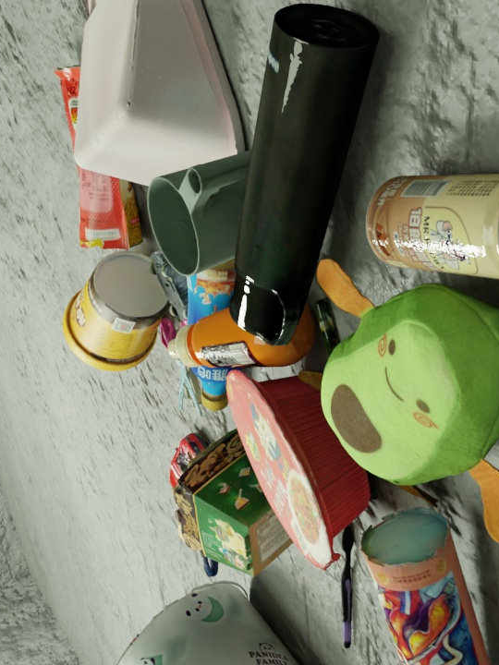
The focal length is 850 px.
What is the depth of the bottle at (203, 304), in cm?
84.9
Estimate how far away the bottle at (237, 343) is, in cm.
76.4
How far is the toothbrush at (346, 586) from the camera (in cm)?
87.2
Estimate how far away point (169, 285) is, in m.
0.922
